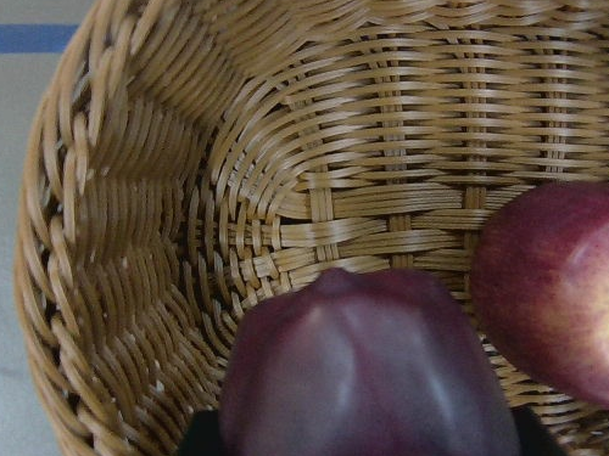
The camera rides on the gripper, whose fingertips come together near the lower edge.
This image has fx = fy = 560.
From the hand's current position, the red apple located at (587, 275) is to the right.
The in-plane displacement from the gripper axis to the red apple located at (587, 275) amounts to 69 mm right and 43 mm up.
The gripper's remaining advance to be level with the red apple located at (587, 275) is 14 mm.
